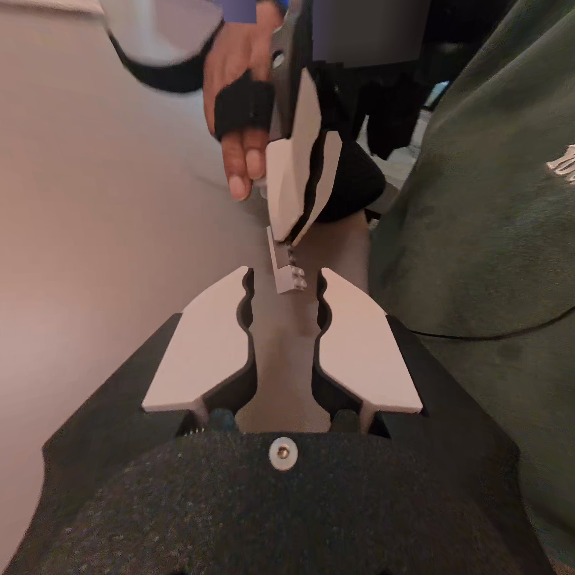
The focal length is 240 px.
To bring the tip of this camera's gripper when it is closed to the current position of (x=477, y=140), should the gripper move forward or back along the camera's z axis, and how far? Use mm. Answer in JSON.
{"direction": "forward", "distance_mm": 67}

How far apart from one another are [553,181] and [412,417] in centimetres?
18.5

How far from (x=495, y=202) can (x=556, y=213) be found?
0.123 ft

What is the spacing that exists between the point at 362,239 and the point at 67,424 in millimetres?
310

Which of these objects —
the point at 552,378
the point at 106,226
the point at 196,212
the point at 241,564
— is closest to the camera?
the point at 241,564

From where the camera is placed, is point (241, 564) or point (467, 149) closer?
point (241, 564)

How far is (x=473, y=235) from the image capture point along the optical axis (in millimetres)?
176

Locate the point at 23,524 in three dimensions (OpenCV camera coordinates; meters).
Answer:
(-0.136, 0.122, 0.125)

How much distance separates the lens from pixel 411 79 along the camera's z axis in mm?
252

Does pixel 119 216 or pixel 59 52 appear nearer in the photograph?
pixel 119 216

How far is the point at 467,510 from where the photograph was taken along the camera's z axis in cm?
4.3

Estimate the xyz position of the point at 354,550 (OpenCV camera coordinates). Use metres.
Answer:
(0.011, 0.041, 0.038)

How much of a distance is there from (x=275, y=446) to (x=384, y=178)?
396 mm

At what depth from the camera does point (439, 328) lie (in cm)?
17.7

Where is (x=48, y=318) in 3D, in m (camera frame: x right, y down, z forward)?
(-0.162, 0.021, 0.164)

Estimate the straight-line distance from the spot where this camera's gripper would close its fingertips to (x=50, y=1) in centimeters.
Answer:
44.1

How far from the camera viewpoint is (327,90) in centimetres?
15.4

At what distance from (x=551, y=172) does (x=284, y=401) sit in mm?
237

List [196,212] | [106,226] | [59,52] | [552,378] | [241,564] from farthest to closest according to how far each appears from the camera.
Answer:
1. [59,52]
2. [196,212]
3. [106,226]
4. [552,378]
5. [241,564]

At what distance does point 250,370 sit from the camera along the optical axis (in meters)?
0.07

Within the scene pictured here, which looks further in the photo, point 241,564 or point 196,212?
point 196,212

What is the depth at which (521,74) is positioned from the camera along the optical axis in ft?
0.63

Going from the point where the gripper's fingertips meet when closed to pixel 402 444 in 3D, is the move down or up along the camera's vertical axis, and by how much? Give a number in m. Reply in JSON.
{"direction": "down", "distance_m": 0.045}

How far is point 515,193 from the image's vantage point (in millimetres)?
163

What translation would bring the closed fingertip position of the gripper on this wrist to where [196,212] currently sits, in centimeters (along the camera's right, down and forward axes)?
(-9.0, -6.6, 9.7)

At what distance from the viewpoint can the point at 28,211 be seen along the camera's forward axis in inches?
7.36

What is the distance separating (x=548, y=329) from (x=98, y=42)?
20.31 inches
